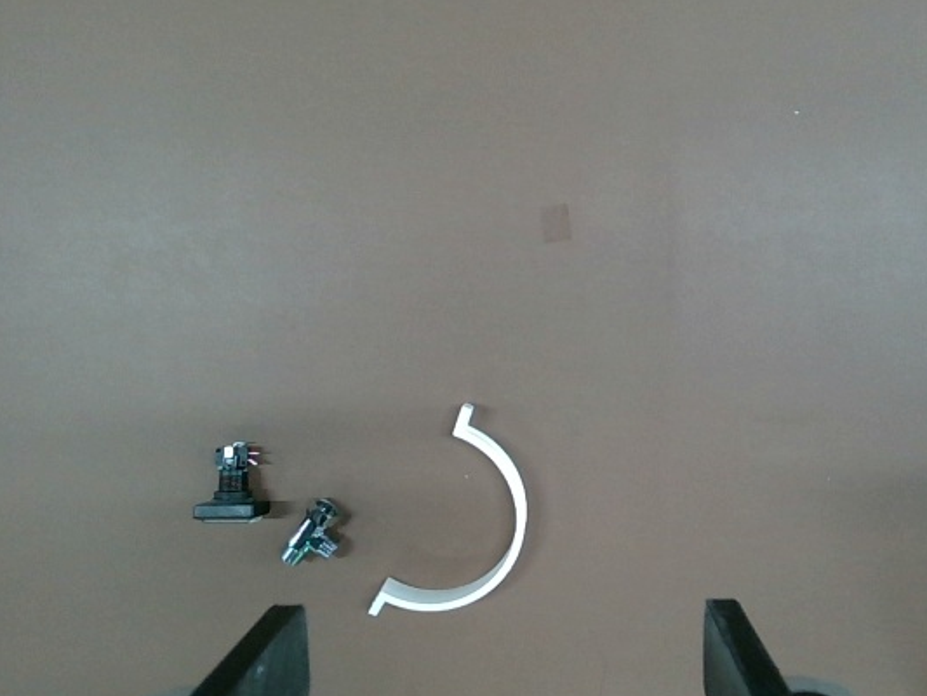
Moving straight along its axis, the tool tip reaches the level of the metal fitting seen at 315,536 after 38.9 cm.
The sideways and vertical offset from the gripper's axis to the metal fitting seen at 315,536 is 18.8 cm left and 11.8 cm down.
